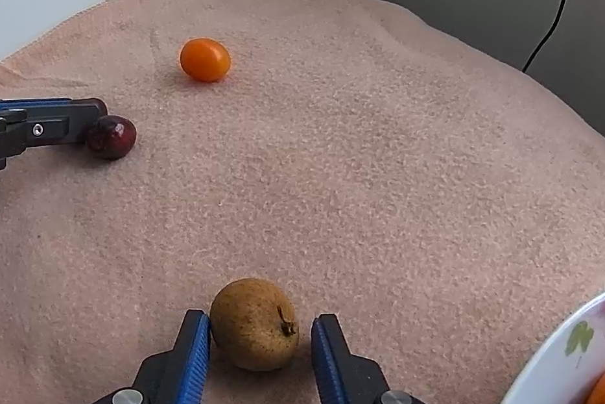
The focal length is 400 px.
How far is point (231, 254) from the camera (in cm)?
14.9
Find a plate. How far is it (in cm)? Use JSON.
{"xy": [550, 391], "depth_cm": 8.6}
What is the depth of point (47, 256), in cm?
15.2
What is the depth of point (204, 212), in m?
0.161
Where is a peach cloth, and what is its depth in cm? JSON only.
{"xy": [367, 163], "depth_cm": 16.9}
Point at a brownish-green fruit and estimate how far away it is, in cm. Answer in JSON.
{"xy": [255, 330], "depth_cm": 11.3}
